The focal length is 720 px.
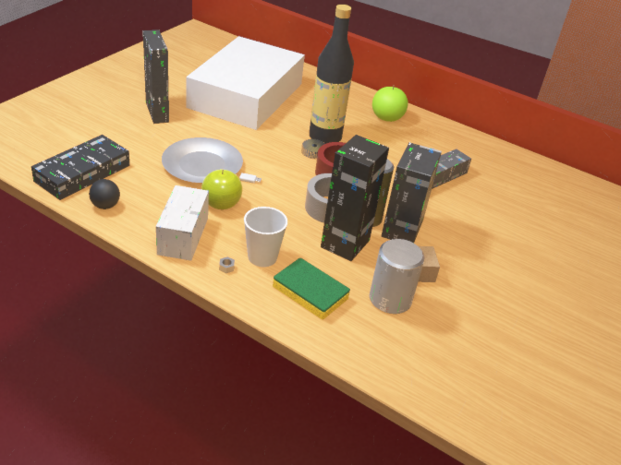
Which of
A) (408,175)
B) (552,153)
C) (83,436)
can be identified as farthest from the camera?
(83,436)

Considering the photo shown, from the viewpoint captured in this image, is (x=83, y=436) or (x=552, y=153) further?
(x=83, y=436)

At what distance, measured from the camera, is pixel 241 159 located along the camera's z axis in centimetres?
149.5

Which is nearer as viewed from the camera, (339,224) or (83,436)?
(339,224)

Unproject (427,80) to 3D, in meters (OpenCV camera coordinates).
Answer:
(0.281, -0.366, 1.739)

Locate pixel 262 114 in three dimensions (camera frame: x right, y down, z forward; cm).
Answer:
(-10.8, -26.7, 162.2)

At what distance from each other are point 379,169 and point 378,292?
210mm

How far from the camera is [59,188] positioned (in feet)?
4.37

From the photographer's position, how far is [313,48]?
1875 millimetres

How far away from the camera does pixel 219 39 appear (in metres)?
1.96

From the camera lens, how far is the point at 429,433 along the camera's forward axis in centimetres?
104.4

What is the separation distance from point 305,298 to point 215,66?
716 millimetres

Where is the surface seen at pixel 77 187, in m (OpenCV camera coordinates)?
(-0.450, -0.086, 1.368)

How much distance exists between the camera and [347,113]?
171.7 cm

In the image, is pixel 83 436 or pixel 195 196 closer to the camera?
pixel 195 196

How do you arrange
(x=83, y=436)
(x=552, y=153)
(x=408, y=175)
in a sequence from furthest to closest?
(x=83, y=436) > (x=552, y=153) > (x=408, y=175)

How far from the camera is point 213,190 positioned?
1334mm

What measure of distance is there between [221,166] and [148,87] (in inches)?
10.82

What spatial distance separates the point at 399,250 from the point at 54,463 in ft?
3.67

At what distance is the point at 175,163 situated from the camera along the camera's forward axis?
1468 mm

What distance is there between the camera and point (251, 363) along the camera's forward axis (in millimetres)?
2078

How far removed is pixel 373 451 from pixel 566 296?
2.660ft

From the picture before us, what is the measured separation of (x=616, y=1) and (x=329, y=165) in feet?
5.33
